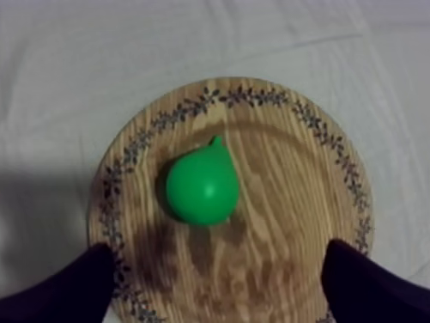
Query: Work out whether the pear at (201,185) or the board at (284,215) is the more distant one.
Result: The board is the more distant one.
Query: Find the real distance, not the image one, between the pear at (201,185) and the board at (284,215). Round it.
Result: I'd say 4 inches.
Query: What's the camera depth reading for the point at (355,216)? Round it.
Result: Estimated at 15 inches.
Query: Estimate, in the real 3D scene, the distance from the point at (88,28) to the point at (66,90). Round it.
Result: Around 3 inches, point to point.
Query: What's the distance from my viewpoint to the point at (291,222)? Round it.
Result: The point at (291,222) sits about 14 inches away.
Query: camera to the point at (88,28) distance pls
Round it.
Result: I'd estimate 14 inches.
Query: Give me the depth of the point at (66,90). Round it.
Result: 13 inches.
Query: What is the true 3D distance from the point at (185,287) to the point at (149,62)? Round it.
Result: That's roughly 10 inches.
